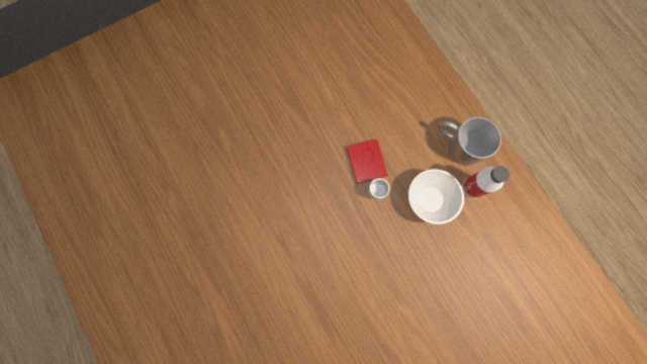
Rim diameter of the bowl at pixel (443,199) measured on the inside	10.4cm
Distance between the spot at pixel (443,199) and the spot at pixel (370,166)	17.0cm
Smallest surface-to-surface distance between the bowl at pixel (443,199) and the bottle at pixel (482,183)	1.7cm
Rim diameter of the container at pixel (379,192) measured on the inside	3.8cm
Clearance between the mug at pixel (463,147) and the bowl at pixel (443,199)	4.5cm
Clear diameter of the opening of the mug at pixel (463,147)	8.2cm
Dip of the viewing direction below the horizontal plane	78°
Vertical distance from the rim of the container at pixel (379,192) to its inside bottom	3.0cm
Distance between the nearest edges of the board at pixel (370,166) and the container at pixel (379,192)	0.8cm
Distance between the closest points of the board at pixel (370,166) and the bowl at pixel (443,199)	5.7cm
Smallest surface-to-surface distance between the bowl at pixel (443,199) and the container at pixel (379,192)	3.9cm
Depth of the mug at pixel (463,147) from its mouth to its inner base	7.3cm
